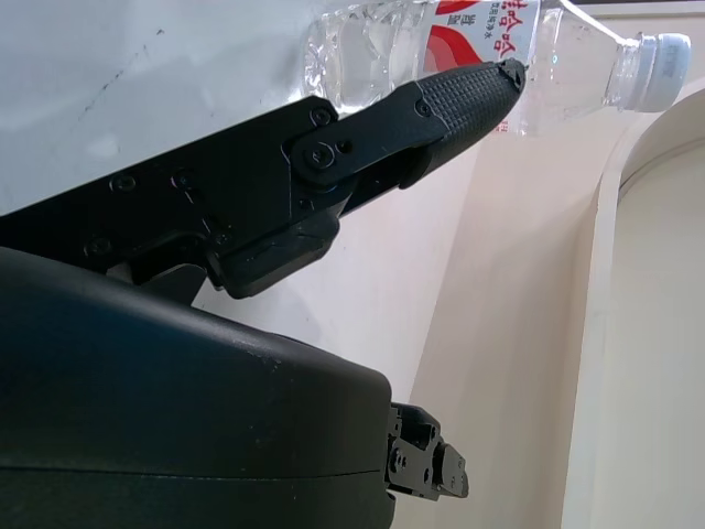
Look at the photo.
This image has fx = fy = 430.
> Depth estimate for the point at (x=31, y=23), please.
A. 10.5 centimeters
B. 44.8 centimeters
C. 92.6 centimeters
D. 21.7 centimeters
A
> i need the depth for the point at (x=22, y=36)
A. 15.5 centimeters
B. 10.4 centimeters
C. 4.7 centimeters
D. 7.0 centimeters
B
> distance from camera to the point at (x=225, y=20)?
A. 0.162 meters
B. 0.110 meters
A
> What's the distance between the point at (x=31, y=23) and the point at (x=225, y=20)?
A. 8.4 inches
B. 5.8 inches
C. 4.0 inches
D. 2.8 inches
D
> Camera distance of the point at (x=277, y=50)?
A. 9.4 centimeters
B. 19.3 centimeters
B
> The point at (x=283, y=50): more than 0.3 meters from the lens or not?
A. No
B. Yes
A
